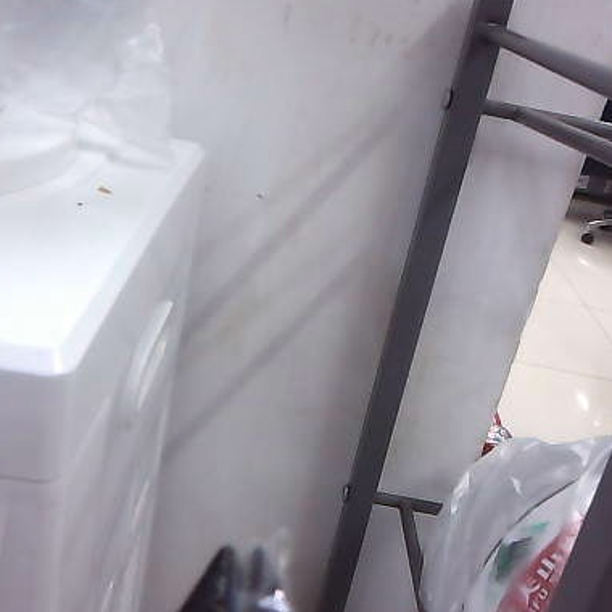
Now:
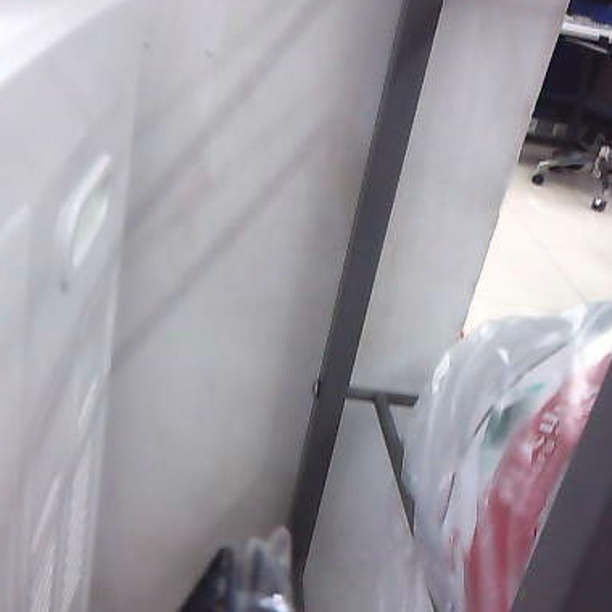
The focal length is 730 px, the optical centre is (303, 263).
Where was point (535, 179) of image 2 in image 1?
[584, 238]
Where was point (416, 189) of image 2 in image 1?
[443, 316]
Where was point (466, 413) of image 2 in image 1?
[478, 540]
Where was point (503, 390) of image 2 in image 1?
[512, 524]
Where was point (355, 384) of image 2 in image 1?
[382, 490]
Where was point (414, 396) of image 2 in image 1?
[438, 505]
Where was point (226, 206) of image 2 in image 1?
[270, 324]
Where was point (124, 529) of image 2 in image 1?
[164, 606]
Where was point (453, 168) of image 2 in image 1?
[477, 299]
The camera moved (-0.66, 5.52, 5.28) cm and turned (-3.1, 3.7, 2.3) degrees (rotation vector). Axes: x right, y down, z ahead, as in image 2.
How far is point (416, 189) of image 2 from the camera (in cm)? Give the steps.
Match in image 1: (443, 316)
Lens distortion: small
Without the rotation = (443, 316) rotated by (3.1, -3.7, -2.3) degrees = (396, 271)
Parallax in y = 271 - 189 = 82 px
Pixels from centre = 271 - 263 = 8 px
Depth = (focal length * move down - pixels from centre * move ahead) / parallax = (730 * 5.52 - 8 * 5.28) / 82 = (4029.6 - 42.24) / 82 = 3987.36 / 82 = 48.6 cm
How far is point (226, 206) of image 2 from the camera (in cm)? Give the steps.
Match in image 1: (270, 324)
Lens distortion: small
Without the rotation = (270, 324) rotated by (3.1, -3.7, -2.3) degrees = (224, 287)
Parallax in y = 287 - 206 = 81 px
Pixels from centre = 287 - 263 = 24 px
Depth = (focal length * move down - pixels from centre * move ahead) / parallax = (730 * 5.52 - 24 * 5.28) / 81 = (4029.6 - 126.72) / 81 = 3902.88 / 81 = 48.2 cm
